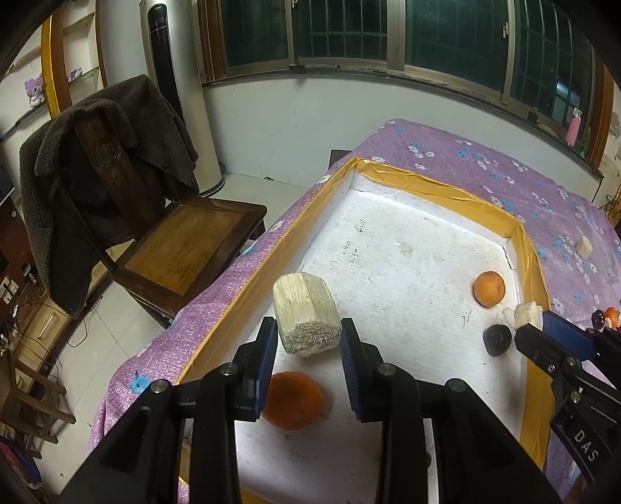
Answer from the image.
(1) i need the depth for pixel column 253, row 394
(1) 0.7 in
(2) 1.1 in
(3) 1.7 in
(4) 2.7 in
Solution: (4) 2.7 in
(2) Which one is more in the foreground, pixel column 132, row 387 or pixel column 345, row 90?
(1) pixel column 345, row 90
(2) pixel column 132, row 387
Solution: (2) pixel column 132, row 387
(3) Let me know the depth of pixel column 247, row 124.
(1) 57.1 in
(2) 24.1 in
(3) 87.9 in
(4) 37.1 in
Solution: (1) 57.1 in
(4) Depth estimate for pixel column 356, row 232, please.
(1) 4.6 in
(2) 8.7 in
Solution: (2) 8.7 in
